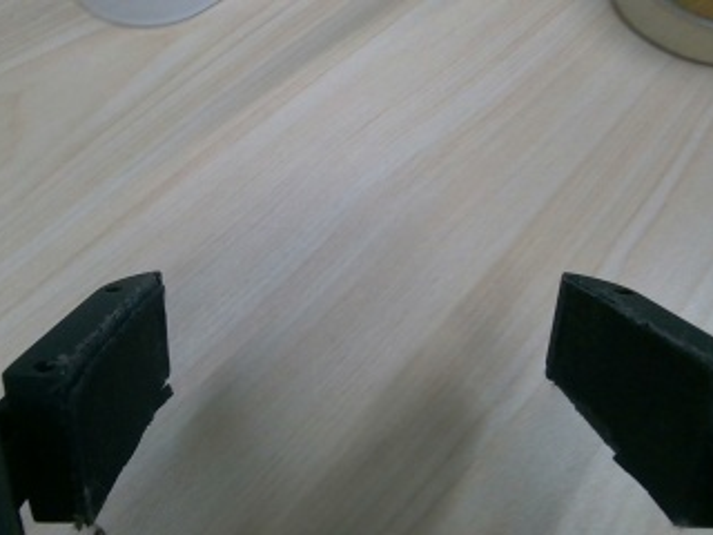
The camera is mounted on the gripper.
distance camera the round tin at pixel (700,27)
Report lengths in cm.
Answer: around 17.2 centimetres
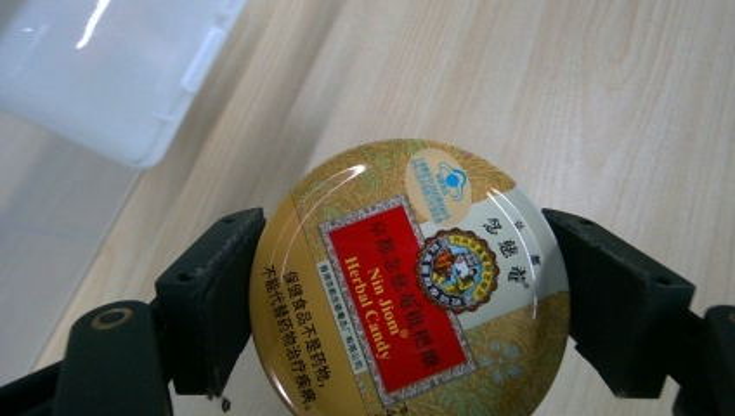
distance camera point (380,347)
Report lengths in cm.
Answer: around 7.2 centimetres
